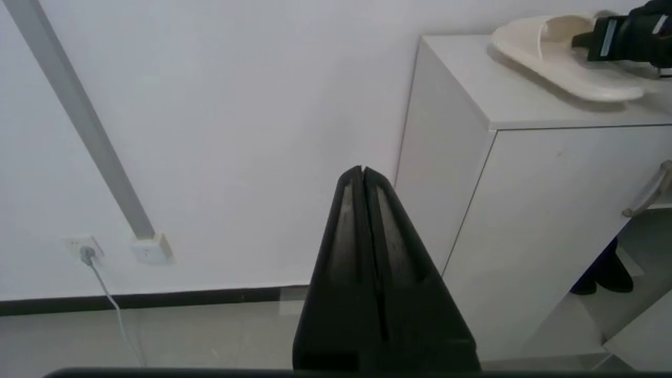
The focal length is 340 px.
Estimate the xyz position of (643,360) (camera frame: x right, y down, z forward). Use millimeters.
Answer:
(698, 379, 779)

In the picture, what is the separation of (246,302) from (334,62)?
2.514 feet

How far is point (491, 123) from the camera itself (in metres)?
0.35

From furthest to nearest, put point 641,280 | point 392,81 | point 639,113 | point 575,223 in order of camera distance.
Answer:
point 641,280 > point 392,81 > point 575,223 > point 639,113

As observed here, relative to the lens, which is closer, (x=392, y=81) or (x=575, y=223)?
(x=575, y=223)

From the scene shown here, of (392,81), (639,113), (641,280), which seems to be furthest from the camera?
(641,280)

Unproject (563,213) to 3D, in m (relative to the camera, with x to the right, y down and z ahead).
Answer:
(0.293, 0.025, 0.440)

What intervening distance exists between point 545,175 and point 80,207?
0.89 metres

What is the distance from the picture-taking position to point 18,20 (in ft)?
1.62

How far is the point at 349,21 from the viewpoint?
541 millimetres

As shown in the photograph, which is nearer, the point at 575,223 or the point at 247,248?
the point at 575,223

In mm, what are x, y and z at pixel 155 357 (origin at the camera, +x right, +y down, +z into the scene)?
(-496, 450, 937)

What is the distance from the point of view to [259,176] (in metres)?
0.73

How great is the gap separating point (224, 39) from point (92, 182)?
16.91 inches

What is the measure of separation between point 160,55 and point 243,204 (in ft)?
1.14

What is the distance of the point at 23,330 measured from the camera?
971 millimetres

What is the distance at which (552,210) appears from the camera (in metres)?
0.43

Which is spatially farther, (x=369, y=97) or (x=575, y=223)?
(x=369, y=97)

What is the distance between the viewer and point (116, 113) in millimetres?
613

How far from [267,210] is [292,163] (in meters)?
0.15

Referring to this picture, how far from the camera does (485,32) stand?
0.56 metres

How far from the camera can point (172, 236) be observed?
83.6cm

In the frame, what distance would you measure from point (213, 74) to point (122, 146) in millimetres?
247
